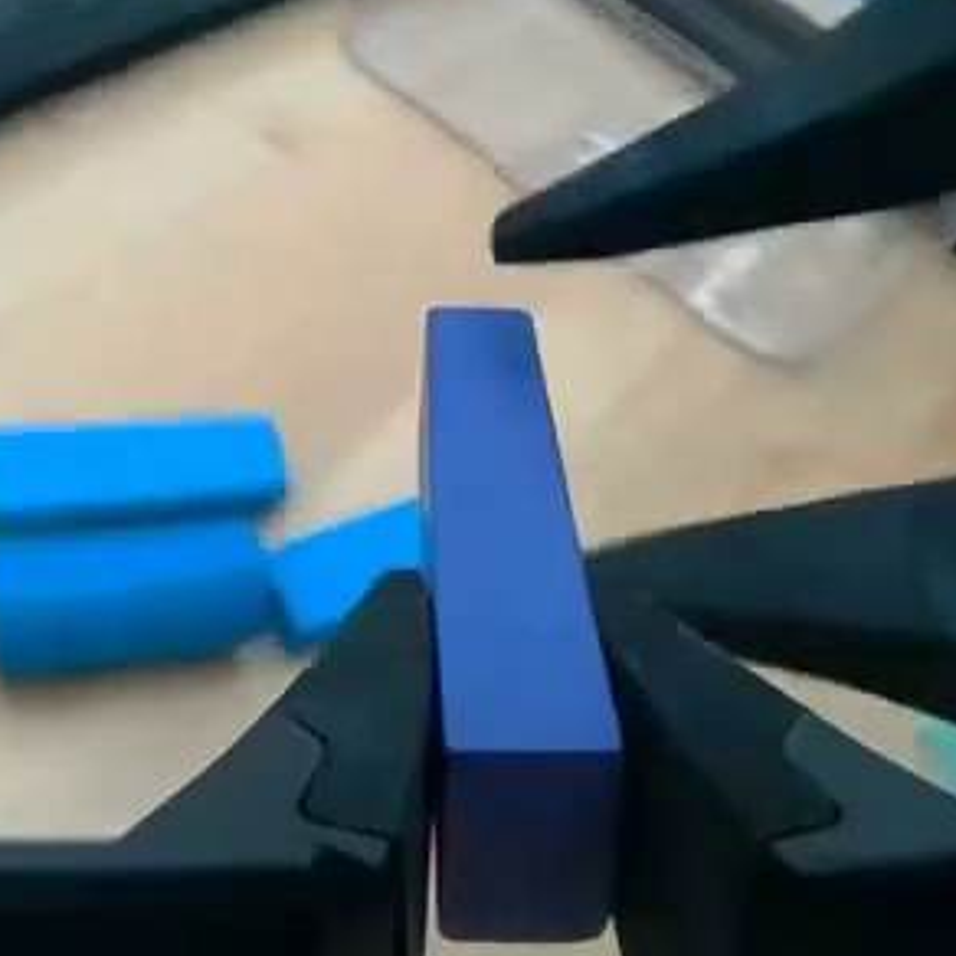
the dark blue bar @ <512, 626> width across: 1.4 cm
